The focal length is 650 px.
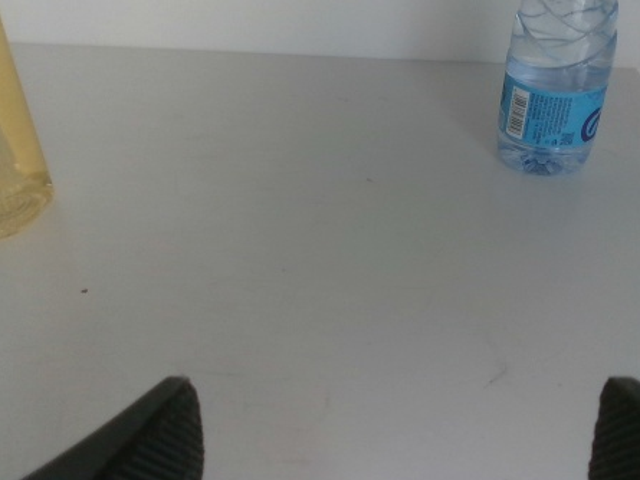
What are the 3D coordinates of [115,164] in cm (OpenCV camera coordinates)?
(-14.0, -5.2, 46.2)

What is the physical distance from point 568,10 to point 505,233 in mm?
138

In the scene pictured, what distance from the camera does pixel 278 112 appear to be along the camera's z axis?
1.724ft

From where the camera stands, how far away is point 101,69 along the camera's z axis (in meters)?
0.597

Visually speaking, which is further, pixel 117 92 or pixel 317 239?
pixel 117 92

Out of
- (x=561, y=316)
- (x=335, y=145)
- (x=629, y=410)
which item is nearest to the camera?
(x=629, y=410)

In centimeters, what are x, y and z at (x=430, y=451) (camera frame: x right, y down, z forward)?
(4.6, 8.7, 26.6)

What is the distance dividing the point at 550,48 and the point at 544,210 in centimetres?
10.0

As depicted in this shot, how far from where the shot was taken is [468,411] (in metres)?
0.281

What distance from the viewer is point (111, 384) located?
0.991 ft

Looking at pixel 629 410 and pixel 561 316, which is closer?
pixel 629 410

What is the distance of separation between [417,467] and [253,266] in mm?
153

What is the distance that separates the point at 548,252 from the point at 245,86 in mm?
308

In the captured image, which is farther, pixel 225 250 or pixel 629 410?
pixel 225 250

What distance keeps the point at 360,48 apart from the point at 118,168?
0.887 ft

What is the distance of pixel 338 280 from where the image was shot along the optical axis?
35.6 centimetres

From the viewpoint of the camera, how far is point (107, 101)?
54.2 centimetres

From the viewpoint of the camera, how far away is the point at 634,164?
451 mm

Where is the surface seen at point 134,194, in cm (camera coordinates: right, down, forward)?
(-11.9, -2.9, 43.1)

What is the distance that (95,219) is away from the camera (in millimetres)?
411

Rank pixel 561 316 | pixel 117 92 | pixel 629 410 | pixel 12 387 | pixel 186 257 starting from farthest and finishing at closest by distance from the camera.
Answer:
pixel 117 92 > pixel 186 257 > pixel 561 316 > pixel 12 387 > pixel 629 410

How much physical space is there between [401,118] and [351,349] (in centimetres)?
25.5

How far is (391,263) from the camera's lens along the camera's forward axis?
368mm
